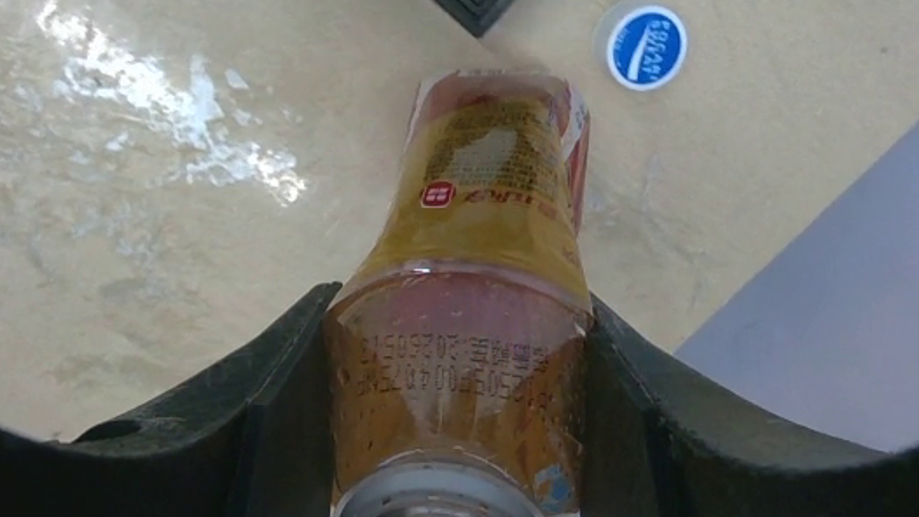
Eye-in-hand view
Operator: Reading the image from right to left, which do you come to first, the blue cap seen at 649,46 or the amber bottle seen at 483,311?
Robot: the blue cap
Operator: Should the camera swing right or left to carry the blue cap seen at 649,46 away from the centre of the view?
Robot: left
